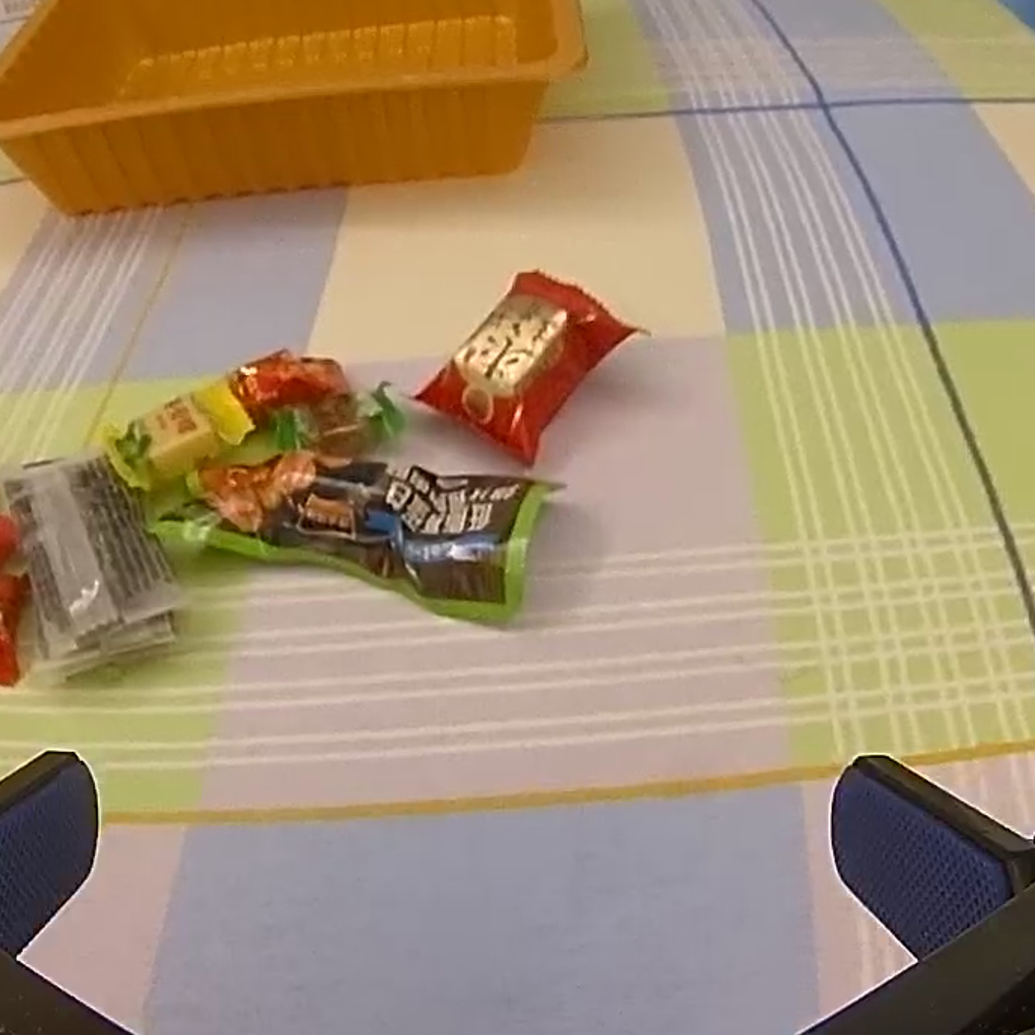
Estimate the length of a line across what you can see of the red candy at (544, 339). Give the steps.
True size: about 5.6 cm
Edges: (474, 428), (583, 292)
Apparent size = sqrt((583 - 474)^2 + (428 - 292)^2) = 174 px
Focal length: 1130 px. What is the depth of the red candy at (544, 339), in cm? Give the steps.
Depth = focal length * true size / apparent size = 1130 * 5.6 / 174 = 36.4 cm
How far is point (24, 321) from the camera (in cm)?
43.5
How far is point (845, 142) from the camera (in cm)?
47.1
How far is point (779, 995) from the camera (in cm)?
22.0
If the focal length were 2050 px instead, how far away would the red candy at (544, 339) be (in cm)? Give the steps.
Depth = focal length * true size / apparent size = 2050 * 5.6 / 174 = 66.0 cm
